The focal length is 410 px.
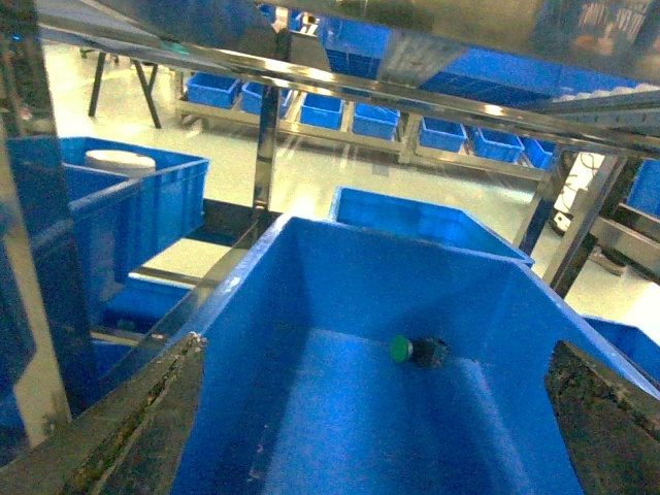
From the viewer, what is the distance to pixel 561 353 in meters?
0.095

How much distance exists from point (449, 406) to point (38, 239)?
1.555 ft

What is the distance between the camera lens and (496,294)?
0.596 meters

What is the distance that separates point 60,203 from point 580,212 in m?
0.984

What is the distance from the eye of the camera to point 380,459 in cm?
44.0

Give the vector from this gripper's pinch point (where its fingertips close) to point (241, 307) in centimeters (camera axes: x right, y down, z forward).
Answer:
(-9.5, 2.2, 27.8)

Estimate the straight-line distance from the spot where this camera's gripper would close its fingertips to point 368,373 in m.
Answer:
0.482

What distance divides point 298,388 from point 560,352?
1.475ft

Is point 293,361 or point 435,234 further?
point 435,234

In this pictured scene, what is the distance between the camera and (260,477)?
1.284ft

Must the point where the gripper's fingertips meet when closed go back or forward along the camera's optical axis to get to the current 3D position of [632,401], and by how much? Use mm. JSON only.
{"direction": "back", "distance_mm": 25}

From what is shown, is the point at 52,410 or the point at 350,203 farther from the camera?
the point at 350,203

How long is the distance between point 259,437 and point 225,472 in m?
0.053

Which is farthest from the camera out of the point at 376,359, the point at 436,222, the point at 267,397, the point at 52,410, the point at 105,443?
the point at 436,222

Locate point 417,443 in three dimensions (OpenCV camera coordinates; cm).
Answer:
(9.0, 20.9, 46.9)

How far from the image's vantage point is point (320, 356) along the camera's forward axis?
1.901 ft

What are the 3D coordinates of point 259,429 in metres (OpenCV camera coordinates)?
(-0.082, 0.181, 0.443)

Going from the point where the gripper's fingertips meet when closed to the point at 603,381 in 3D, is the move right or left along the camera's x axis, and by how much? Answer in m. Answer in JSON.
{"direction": "right", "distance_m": 0.043}

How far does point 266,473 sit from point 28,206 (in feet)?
1.000

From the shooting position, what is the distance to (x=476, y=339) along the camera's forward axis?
0.624 m

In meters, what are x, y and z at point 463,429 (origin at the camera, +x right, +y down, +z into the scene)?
(0.152, 0.206, 0.501)

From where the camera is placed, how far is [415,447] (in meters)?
0.464

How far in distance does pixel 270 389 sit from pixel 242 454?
9.9 centimetres

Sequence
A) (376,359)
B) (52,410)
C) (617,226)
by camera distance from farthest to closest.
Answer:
(617,226) > (376,359) > (52,410)

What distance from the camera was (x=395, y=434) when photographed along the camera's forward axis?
0.475 meters

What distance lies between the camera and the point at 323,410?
1.597 feet

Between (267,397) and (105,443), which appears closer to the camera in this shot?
(105,443)
